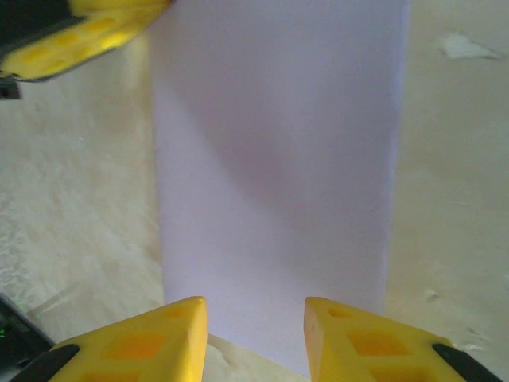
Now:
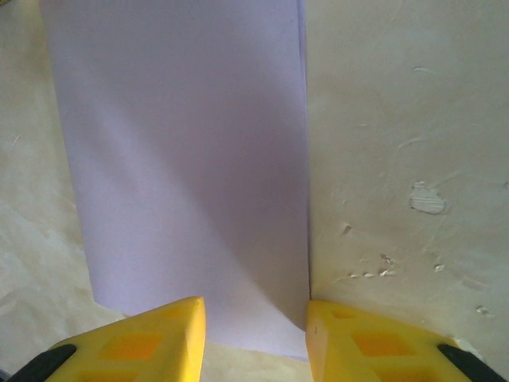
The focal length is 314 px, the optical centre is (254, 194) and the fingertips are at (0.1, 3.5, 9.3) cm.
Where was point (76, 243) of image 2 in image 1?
[155, 260]
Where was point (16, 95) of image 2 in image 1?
[118, 124]
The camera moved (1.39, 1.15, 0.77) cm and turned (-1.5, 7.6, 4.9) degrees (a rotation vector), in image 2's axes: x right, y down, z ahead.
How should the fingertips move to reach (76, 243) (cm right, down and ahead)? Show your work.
Same point in image 1: (155, 260)
Lens distortion: small
With the camera's turn undone = (155, 260) rotated by (1.5, -7.6, -4.9) degrees = (114, 265)
Shift in x = 114 − 76 = 38 px
Pixels from centre = 114 − 254 = -140 px
Depth = (focal length × move right − pixels from centre × move ahead) / shift = (314 × 1.39 − (-140) × 0.77) / 38 = (436.46 − (-107.8)) / 38 = 544.26 / 38 = 14.3 cm
Right of the camera = (x − centre x) × depth / focal length = (76 − 254) × 14.3 / 314 = -8.1 cm
Down from the camera = (y − centre y) × depth / focal length = (243 − 194) × 14.3 / 314 = 2.2 cm
From the fingertips = (right, down, depth) − fingertips = (-8.1, 2.2, 14.3) − (0.1, 3.5, 9.3) = (-8.2, -1.3, 5.0) cm
Between the fingers? no
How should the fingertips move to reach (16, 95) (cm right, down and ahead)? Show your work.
Same point in image 1: (118, 124)
Lens distortion: small
With the camera's turn undone = (118, 124) rotated by (1.5, -7.6, -4.9) degrees = (58, 125)
Shift in x = 58 − 16 = 42 px
Pixels from centre = 58 − 254 = -196 px
Depth = (focal length × move right − pixels from centre × move ahead) / shift = (314 × 1.39 − (-196) × 0.77) / 42 = (436.46 − (-150.92)) / 42 = 587.38 / 42 = 14.0 cm
Right of the camera ≈ -10.8 cm
Down from the camera ≈ -4.5 cm
From the fingertips = (right, down, depth) − fingertips = (-10.8, -4.5, 14.0) − (0.1, 3.5, 9.3) = (-10.9, -8.0, 4.7) cm
Between the fingers? no
